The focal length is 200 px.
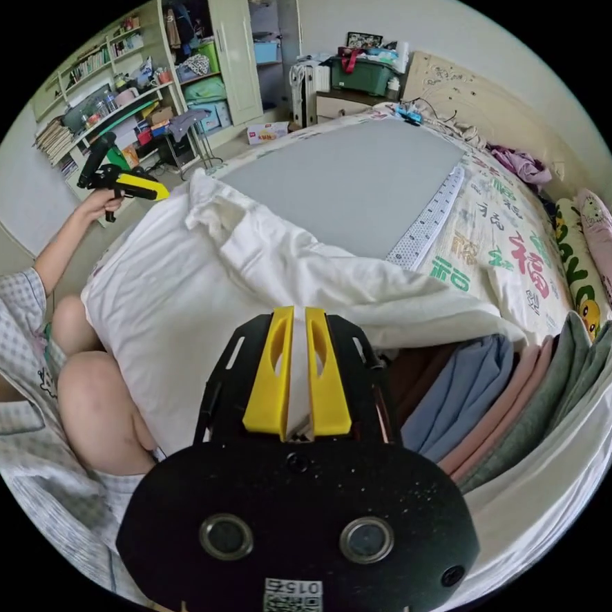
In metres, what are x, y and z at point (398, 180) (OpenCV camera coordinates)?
(0.297, -0.401, 0.520)

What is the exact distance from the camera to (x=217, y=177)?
51.8 centimetres

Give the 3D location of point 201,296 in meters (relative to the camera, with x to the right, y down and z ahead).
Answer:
(-0.196, -0.019, 0.336)

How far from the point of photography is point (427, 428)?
0.660ft

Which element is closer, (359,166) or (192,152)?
(359,166)

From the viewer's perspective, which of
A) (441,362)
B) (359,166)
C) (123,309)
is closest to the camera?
(441,362)

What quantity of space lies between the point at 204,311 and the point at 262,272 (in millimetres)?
127

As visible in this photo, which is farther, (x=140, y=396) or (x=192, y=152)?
(x=192, y=152)

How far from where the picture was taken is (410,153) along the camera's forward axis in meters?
0.641

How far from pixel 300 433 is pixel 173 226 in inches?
21.73

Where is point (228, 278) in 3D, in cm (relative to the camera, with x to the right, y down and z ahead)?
(-14.6, -5.4, 35.0)

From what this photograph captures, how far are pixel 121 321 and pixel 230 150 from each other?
250.4cm

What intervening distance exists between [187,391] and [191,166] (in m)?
2.611

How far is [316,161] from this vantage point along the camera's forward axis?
1.797 ft

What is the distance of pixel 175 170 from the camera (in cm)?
171.6

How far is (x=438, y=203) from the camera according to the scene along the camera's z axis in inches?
19.13

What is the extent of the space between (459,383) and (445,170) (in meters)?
0.885

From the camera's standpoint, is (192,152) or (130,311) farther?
(192,152)

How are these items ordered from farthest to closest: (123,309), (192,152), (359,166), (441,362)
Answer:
(192,152)
(359,166)
(123,309)
(441,362)

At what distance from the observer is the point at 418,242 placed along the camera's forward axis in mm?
412

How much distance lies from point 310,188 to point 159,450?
0.679 m

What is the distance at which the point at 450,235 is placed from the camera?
43.2 centimetres

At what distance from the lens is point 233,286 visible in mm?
343
